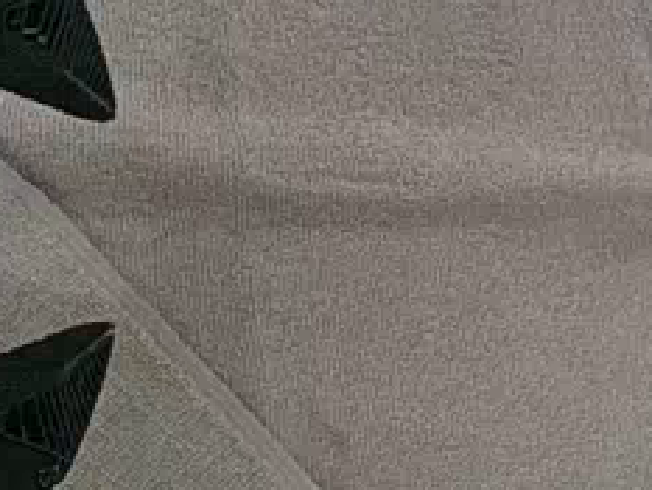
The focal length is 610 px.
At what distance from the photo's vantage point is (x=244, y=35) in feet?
0.762

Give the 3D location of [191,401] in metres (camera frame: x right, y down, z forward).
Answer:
(-0.047, 0.055, 0.214)

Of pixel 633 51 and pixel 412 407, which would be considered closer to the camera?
pixel 412 407

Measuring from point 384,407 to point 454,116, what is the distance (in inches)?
4.73

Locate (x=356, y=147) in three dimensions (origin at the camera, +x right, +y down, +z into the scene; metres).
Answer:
(0.012, -0.039, 0.238)

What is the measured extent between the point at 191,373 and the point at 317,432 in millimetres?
50

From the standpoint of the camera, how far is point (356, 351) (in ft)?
0.752

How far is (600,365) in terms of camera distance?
250 mm

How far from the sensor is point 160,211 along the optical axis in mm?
217

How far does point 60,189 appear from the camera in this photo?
21.0cm

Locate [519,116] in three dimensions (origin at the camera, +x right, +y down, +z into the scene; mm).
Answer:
(82, -55, 256)

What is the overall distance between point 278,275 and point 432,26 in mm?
124

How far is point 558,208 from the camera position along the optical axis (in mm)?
254

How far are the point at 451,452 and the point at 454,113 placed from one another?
13.5 cm

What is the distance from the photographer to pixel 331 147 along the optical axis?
235 mm

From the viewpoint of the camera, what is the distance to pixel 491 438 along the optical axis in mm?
237

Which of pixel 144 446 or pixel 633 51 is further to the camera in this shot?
pixel 633 51

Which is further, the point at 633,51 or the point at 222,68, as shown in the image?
the point at 633,51

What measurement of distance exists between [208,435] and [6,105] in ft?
0.444

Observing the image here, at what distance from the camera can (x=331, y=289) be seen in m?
0.230

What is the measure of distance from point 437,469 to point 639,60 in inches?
7.96
